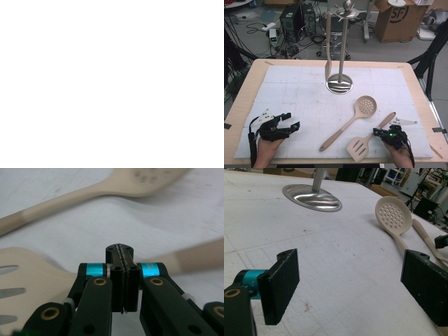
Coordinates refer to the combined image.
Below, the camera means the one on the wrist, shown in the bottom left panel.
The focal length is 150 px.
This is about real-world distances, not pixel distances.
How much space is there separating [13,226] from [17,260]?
6.7 centimetres

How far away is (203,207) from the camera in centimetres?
13.1

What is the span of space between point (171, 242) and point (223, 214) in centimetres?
4.5

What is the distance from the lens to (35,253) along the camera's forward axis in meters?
0.150

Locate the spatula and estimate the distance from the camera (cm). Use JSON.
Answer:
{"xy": [7, 281], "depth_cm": 13.4}

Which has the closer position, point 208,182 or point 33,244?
point 208,182

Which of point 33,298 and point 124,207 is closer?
point 33,298

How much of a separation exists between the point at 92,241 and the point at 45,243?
5.8 cm

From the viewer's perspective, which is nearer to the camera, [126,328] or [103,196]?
[126,328]

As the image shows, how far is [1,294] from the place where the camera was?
14.0cm

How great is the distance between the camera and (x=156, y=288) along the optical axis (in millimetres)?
67

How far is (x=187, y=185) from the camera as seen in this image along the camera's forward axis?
14.6 centimetres

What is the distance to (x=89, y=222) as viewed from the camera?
0.159 metres

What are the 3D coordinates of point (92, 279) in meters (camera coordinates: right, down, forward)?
(-0.009, 0.013, 0.072)

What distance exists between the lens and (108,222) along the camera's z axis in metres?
0.153

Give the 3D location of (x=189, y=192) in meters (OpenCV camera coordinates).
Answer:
(0.070, -0.055, 0.142)

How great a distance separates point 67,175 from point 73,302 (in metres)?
0.204

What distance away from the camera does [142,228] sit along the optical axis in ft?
0.450
